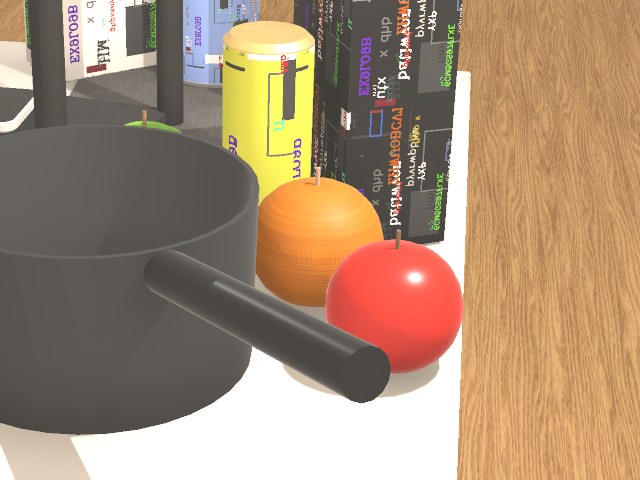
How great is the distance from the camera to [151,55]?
1178mm

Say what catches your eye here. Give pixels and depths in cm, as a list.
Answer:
- pot (120,308): 66.2 cm

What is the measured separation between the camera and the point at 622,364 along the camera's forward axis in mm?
2556

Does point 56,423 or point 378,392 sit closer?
point 378,392

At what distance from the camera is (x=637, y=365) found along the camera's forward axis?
2554 mm

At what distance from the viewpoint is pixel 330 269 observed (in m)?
0.776

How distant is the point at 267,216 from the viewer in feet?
2.582

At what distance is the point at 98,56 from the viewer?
1148 mm

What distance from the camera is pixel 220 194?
782 millimetres

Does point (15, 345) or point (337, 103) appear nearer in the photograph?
point (15, 345)

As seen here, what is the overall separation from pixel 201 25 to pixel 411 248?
0.436m

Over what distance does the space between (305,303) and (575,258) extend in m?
2.210

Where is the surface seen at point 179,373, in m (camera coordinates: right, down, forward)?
(-0.068, 0.064, 0.694)

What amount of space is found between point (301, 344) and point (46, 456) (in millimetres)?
187

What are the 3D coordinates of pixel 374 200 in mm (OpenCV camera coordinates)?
(33, -24, 865)

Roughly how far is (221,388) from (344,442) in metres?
0.072

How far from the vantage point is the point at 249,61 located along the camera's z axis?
809 millimetres

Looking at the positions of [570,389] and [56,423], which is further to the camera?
[570,389]
